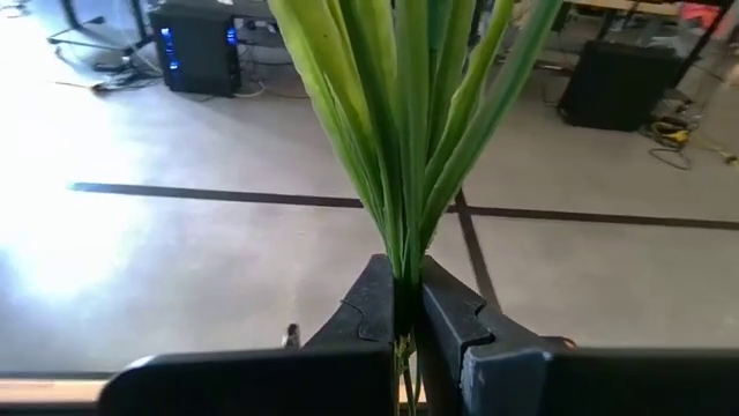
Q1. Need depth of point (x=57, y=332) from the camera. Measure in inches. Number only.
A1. 49.1

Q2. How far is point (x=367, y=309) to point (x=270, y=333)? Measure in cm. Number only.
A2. 137.8

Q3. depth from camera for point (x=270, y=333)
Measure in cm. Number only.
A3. 132.7

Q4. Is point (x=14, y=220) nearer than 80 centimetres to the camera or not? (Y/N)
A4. N

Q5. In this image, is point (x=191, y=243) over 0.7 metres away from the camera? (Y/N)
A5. Y

